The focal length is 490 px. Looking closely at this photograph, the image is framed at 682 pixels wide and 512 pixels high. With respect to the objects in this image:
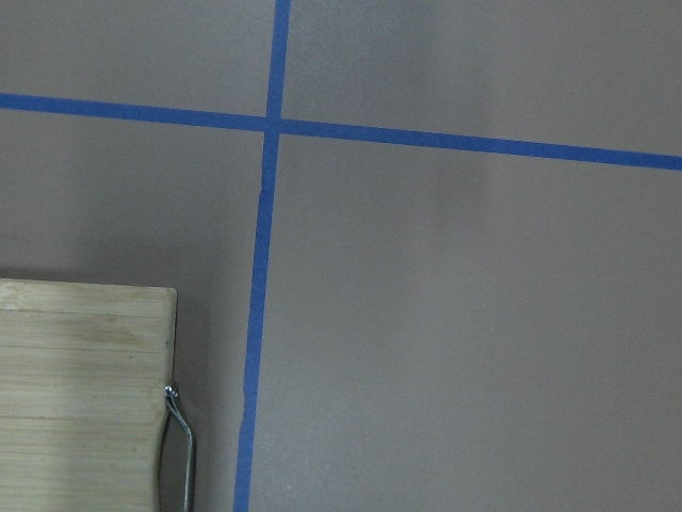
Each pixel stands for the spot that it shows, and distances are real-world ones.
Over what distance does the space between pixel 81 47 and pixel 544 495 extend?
1.477 feet

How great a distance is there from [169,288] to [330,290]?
10.7cm

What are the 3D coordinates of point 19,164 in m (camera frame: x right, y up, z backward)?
(-0.217, 0.060, -0.331)

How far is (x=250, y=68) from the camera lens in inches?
13.46

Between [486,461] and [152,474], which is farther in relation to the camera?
[486,461]

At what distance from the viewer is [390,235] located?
34.8 centimetres

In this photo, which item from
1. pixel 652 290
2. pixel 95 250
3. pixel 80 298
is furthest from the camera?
pixel 652 290

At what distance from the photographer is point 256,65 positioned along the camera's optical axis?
0.34 metres

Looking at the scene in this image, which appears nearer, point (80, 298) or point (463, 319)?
point (80, 298)

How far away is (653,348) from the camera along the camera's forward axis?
360 millimetres

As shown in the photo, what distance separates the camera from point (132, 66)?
33.6cm

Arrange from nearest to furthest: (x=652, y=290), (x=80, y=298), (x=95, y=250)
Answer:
(x=80, y=298)
(x=95, y=250)
(x=652, y=290)

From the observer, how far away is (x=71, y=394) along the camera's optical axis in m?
0.31

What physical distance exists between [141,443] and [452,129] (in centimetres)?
29.7

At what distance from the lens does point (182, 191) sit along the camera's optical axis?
0.34 m

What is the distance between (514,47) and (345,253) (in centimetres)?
19.2

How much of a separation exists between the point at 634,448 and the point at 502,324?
0.13m

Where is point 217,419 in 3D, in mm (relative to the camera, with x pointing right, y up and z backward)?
(-85, -113, -338)

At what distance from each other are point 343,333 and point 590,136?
9.02 inches

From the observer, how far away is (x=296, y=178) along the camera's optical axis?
1.127 ft

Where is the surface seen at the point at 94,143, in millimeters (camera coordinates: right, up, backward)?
(-168, 75, -334)

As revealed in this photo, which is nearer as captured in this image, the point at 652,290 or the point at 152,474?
the point at 152,474

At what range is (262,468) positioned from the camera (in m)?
0.34
